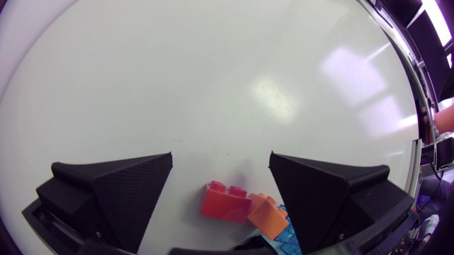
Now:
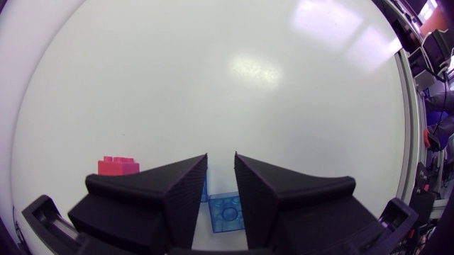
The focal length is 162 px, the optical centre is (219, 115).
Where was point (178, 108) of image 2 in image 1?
[296, 146]
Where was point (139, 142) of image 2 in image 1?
[248, 169]
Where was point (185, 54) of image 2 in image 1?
[306, 91]
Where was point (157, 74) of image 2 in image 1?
[280, 99]
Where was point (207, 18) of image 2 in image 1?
[321, 62]
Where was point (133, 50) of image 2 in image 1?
[250, 53]
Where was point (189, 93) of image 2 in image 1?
[307, 135]
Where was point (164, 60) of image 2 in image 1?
[288, 87]
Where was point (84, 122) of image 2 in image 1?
[157, 110]
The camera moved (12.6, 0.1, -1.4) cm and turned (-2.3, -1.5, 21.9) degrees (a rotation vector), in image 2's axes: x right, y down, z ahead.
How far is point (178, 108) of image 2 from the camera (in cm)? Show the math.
Same point in image 1: (296, 146)
Lens distortion: too large to triangulate
Depth ≈ 15.8 cm
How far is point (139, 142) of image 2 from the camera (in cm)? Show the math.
Same point in image 1: (248, 169)
Lens distortion: too large to triangulate
Depth ≈ 14.9 cm
